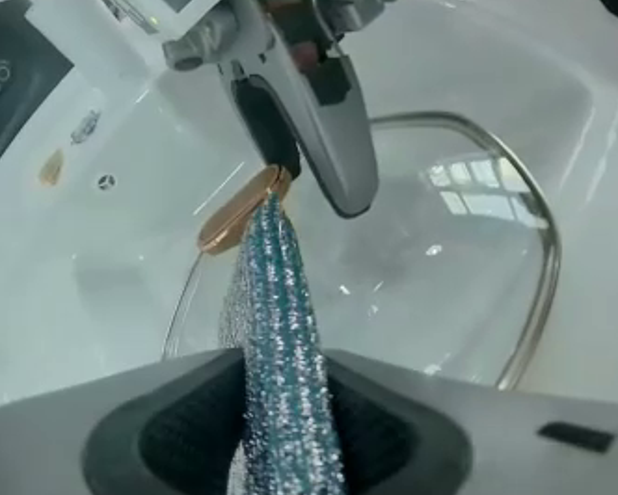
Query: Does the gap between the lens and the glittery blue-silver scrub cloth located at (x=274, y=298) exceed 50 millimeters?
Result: Yep
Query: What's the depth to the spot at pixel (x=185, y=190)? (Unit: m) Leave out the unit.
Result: 0.301
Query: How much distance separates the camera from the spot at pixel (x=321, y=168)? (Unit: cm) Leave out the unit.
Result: 13.1
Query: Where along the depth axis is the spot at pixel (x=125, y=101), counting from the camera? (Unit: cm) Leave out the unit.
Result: 20.1
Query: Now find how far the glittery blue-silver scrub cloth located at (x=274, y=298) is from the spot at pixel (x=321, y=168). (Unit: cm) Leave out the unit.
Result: 6.8
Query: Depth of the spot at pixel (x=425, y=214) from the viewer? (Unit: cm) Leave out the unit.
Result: 27.5
